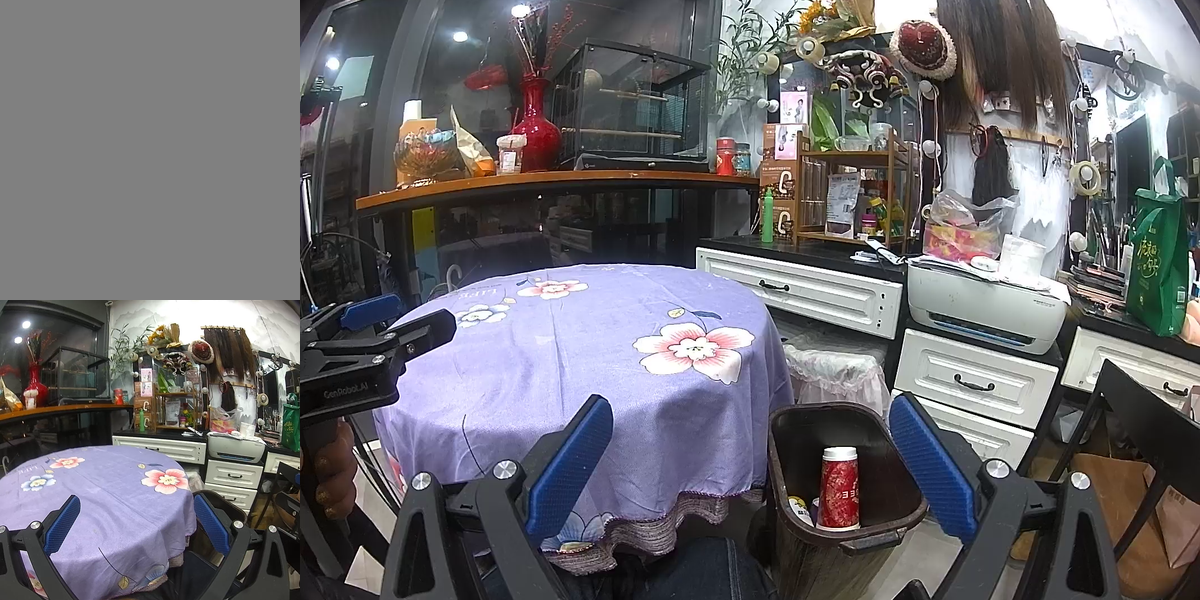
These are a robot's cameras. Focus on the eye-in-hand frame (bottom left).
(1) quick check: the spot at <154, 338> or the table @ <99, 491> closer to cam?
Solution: the table @ <99, 491>
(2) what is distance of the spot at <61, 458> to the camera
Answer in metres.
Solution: 0.636 metres
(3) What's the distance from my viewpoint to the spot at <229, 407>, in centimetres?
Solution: 105.1 centimetres
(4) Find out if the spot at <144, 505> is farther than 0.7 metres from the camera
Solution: no
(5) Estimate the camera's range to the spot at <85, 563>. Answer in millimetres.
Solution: 150 millimetres
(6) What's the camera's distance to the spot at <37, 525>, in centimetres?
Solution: 5.5 centimetres
